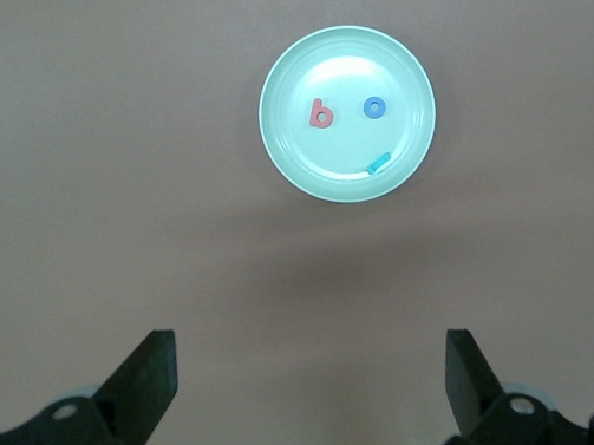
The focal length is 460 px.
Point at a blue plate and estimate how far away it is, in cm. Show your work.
Location: (346, 105)
Opposite edges: (259, 113), (435, 113)
Apparent size = 435 - 259 = 176 px
Real size: about 19.8 cm
Depth = focal length * real size / apparent size = 460 * 19.8 / 176 = 51.8 cm
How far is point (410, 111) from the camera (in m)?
0.527
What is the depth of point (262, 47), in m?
0.526
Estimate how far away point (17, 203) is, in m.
0.554
